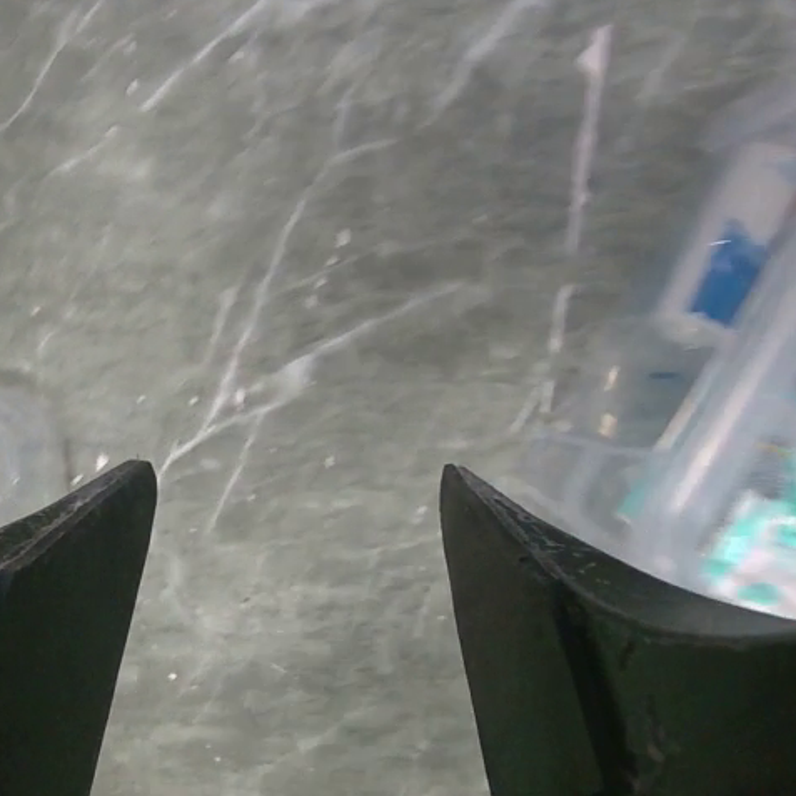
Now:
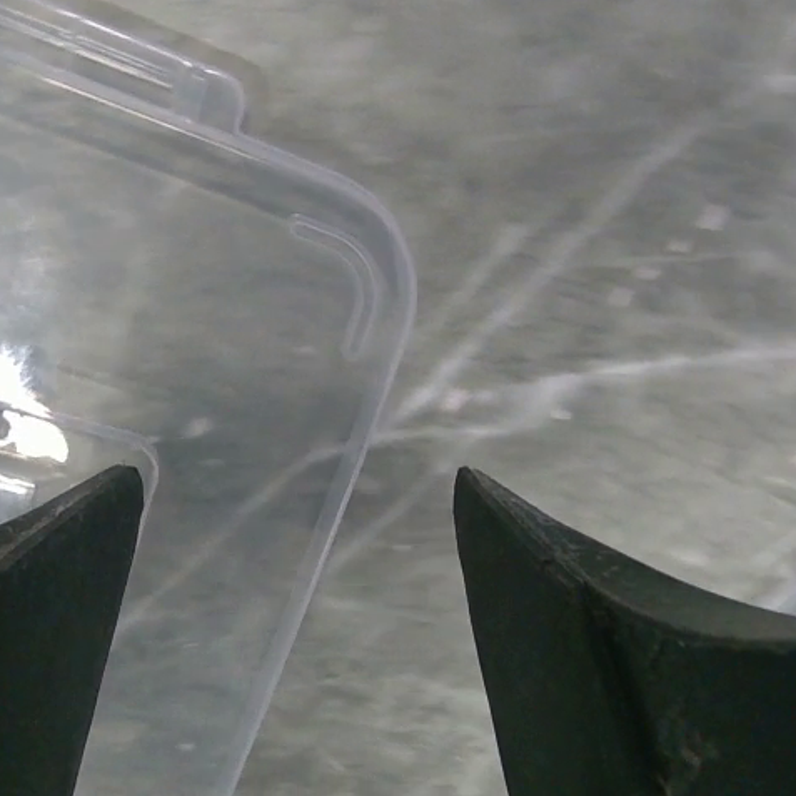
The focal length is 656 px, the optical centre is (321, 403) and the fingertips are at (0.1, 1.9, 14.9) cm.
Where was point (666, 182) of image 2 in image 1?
[305, 232]
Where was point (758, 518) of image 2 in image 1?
[491, 401]
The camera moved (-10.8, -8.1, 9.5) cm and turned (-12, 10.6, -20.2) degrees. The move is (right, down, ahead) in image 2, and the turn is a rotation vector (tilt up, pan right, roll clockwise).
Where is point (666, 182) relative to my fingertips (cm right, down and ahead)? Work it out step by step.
Match in image 1: (305, 232)
Lens distortion: small
Corrected for the turn = (305, 232) rotated by (12, -10.6, 20.2) degrees = (270, 57)
Parallax in x = 270 - 666 = -396 px
Pixels from centre = 270 - 321 = -51 px
Depth = (focal length * move right - pixels from centre * move ahead) / parallax = (656 * (-10.8) - (-51) * 9.5) / (-396) = (-7084.8 - (-484.5)) / (-396) = -6600.3 / (-396) = 16.7 cm
Right of the camera = (x - centre x) * depth / focal length = (666 - 321) * 16.7 / 656 = 8.8 cm
Down from the camera = (y - centre y) * depth / focal length = (182 - 403) * 16.7 / 656 = -5.6 cm
Offset = (right, down, depth) - fingertips = (8.8, -5.6, 16.7) - (0.1, 1.9, 14.9) = (8.7, -7.5, 1.8) cm
Between the fingers? no
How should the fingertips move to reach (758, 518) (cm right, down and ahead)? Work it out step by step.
Match in image 1: (491, 401)
Lens distortion: small
Corrected for the turn = (491, 401) rotated by (12, -10.6, 20.2) degrees = (384, 304)
Parallax in x = 384 - 758 = -374 px
Pixels from centre = 384 - 321 = 63 px
Depth = (focal length * move right - pixels from centre * move ahead) / parallax = (656 * (-10.8) - 63 * 9.5) / (-374) = (-7084.8 - 598.5) / (-374) = -7683.3 / (-374) = 20.5 cm
Right of the camera = (x - centre x) * depth / focal length = (758 - 321) * 20.5 / 656 = 13.7 cm
Down from the camera = (y - centre y) * depth / focal length = (518 - 403) * 20.5 / 656 = 3.6 cm
Offset = (right, down, depth) - fingertips = (13.7, 3.6, 20.5) - (0.1, 1.9, 14.9) = (13.6, 1.7, 5.6) cm
Between the fingers? no
